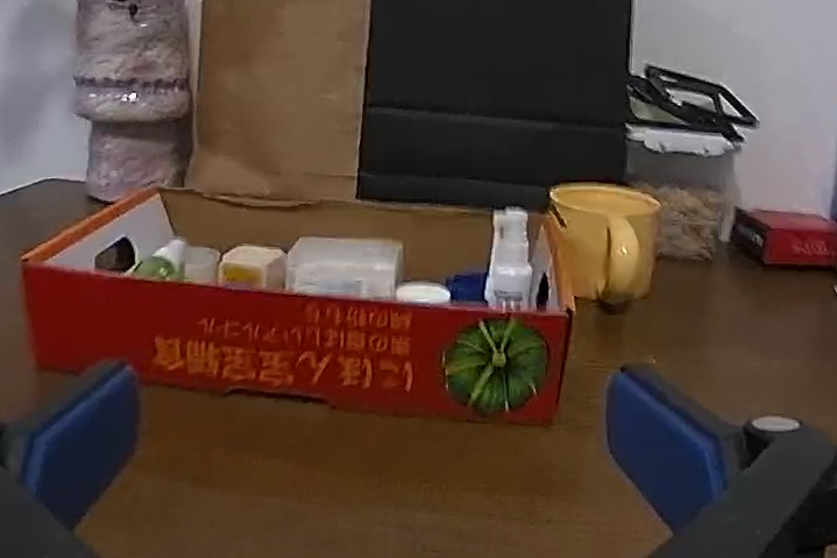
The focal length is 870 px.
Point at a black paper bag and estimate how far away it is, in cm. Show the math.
Position in the image: (497, 53)
Endpoints: (366, 47), (630, 63)
Apparent span = √((630 - 366)² + (63 - 47)²) = 264 px
Actual span ≈ 25.5 cm
Distance = focal length · actual span / apparent span = 870 · 25.5 / 264 = 84.0 cm
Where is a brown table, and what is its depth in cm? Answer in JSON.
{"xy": [375, 495], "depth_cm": 40.6}
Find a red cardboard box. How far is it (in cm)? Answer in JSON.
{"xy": [293, 355], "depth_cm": 48.8}
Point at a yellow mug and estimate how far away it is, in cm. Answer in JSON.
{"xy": [602, 251], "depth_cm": 68.0}
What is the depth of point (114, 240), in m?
0.627
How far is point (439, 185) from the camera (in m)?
0.847
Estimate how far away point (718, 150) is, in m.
0.773
